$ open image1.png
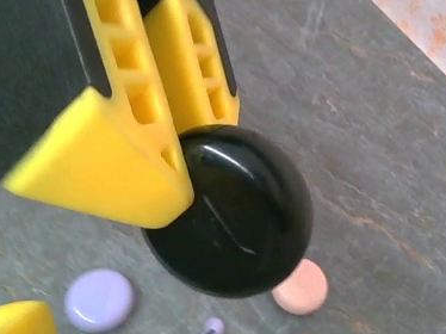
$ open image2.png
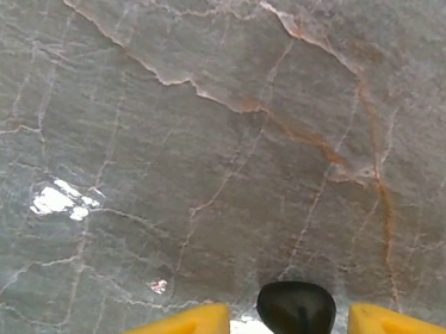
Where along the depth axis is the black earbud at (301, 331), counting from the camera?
0.094 m
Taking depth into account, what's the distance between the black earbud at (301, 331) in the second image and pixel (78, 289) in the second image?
0.053 m
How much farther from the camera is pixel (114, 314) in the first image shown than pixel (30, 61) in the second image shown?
0.267 m
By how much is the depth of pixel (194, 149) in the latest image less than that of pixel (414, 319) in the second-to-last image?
0.305 m
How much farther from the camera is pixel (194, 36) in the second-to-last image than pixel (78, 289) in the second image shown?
0.036 m
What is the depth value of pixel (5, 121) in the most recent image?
0.107 m
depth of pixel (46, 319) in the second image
0.117 m
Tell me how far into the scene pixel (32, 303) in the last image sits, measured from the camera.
0.117 m
